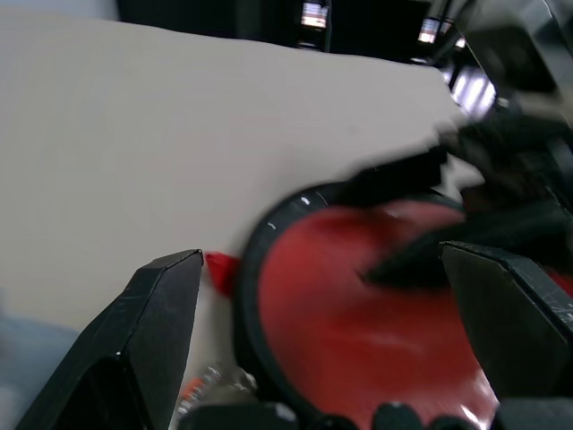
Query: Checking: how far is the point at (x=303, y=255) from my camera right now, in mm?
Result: That's 186mm.
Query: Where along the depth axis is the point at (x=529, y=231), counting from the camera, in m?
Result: Estimated at 0.121m.
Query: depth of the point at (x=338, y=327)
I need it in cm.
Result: 16.0cm from the camera.
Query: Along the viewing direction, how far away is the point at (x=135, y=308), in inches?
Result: 2.7in.
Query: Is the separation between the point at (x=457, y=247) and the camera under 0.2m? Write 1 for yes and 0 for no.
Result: 1
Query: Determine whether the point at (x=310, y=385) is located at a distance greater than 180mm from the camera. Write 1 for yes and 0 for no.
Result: 0
